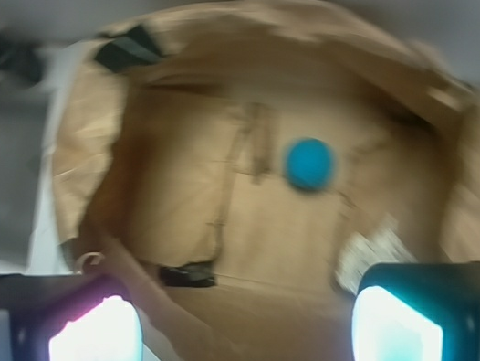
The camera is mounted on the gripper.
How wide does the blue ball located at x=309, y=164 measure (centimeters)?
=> approx. 3.8 cm
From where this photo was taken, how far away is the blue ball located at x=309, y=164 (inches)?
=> approx. 9.1 in
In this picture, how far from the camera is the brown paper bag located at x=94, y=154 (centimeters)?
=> approx. 16.4 cm
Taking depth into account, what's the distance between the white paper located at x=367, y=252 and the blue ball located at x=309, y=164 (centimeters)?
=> approx. 9.0 cm
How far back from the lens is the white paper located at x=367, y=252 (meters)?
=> approx. 0.246 m
